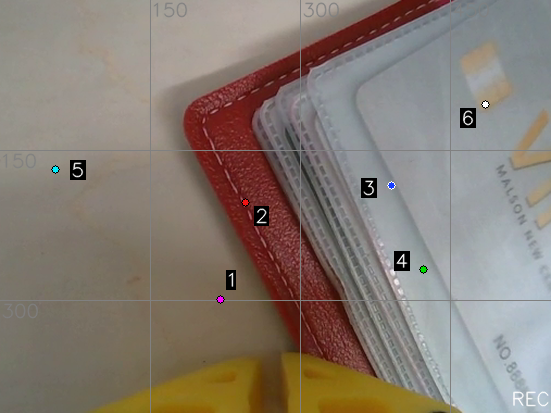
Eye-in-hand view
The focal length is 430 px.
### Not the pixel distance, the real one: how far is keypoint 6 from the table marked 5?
3 inches

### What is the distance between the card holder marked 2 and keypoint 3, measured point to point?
1 inch

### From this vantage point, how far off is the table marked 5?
3 inches

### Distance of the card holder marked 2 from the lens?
3 inches

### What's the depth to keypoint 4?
3 inches

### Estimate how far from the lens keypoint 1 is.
3 inches

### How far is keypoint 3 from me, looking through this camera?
3 inches

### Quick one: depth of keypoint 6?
3 inches

